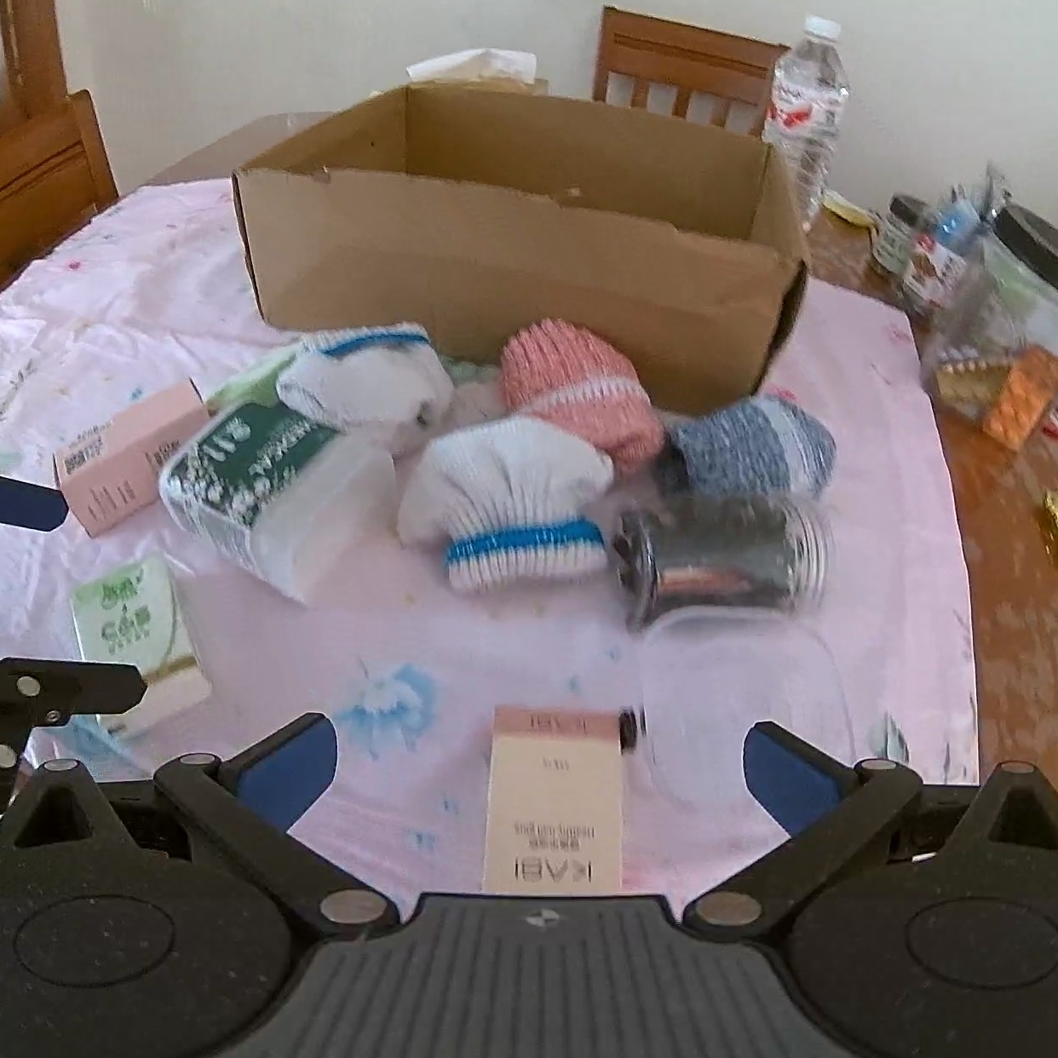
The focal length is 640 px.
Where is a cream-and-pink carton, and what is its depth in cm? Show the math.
Position in the image: (554, 802)
Edges: (487, 797), (623, 805)
Span in the image = √((623 - 487)² + (805 - 797)²) = 136 px
Actual span ≈ 4.1 cm
Depth = focal length · actual span / span in the image = 640 · 4.1 / 136 = 19.3 cm
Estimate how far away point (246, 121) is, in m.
1.245
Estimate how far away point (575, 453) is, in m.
0.235
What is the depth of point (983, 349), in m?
0.329
